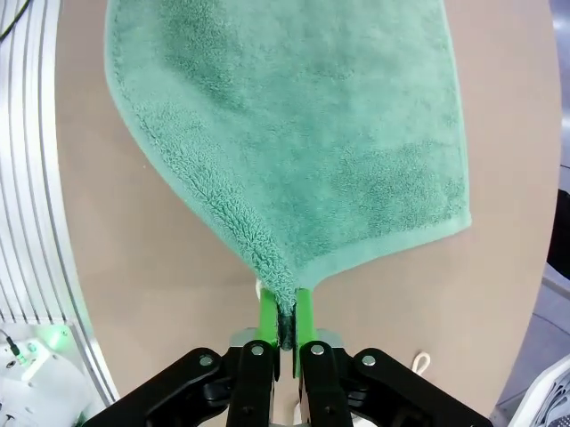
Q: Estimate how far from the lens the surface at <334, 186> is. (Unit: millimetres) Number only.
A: 276
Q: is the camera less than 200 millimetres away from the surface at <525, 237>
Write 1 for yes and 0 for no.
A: 0
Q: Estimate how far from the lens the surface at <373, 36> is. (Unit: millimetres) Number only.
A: 232
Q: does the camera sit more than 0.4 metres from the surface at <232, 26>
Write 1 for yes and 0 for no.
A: 0
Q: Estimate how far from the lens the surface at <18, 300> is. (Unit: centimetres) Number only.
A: 38.6
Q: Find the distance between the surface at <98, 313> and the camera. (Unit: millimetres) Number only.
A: 274
